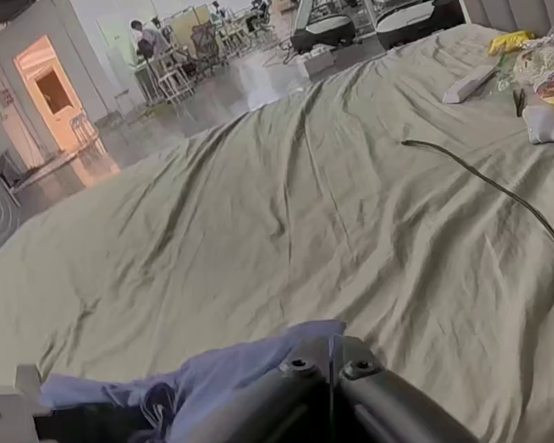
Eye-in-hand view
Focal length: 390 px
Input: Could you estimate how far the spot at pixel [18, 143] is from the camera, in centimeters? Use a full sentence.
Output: The camera sees the spot at pixel [18, 143] at a depth of 652.3cm.
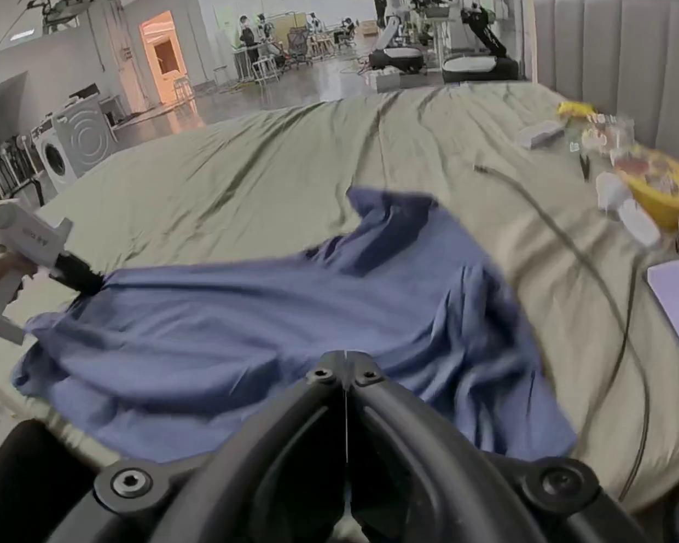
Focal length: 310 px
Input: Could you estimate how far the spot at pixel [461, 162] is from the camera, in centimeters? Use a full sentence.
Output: The camera sees the spot at pixel [461, 162] at a depth of 50.1cm.
